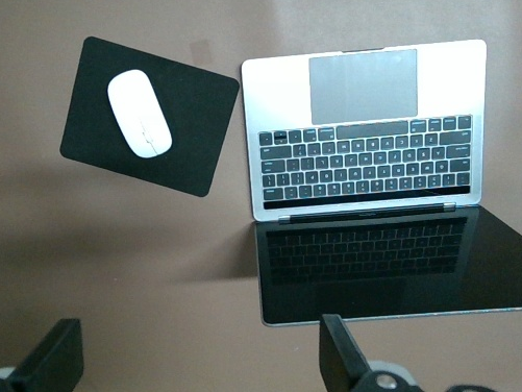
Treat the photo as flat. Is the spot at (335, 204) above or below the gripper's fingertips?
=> above
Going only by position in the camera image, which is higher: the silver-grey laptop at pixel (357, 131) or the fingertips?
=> the silver-grey laptop at pixel (357, 131)
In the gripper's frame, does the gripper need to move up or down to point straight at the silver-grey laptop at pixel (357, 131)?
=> up
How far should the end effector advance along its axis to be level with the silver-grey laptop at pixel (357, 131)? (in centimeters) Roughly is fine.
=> 36 cm
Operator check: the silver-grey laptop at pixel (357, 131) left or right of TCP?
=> right
